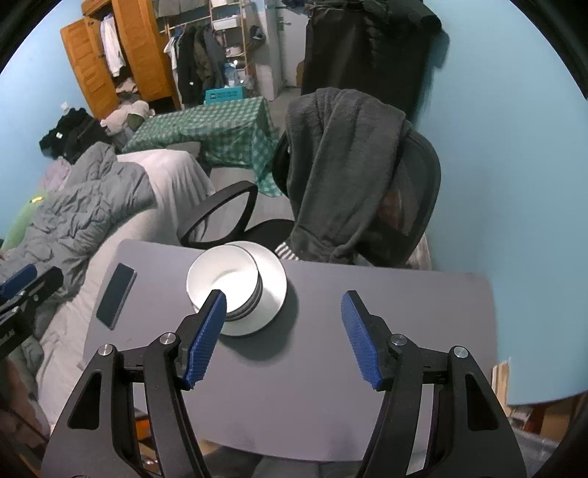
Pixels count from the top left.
**Estimate the real-world distance between pixel column 307, row 174 and pixel column 421, row 88. [millimetres]**
My estimate is 690mm.

**Estimate the real-world distance between pixel column 167, row 243 and pixel column 233, row 83. [millimetres]**
My estimate is 1472mm.

**Estimate the real-world distance between pixel column 351, row 203 and pixel column 348, row 410. [millimetres]**
My estimate is 435mm.

**Taking pixel column 348, row 410 as the closer one, how much farther is pixel column 425, row 78? [millimetres]**
326mm.

**What's the distance from my viewpoint to pixel column 421, row 88? [millimetres]**
About 656mm from the camera.

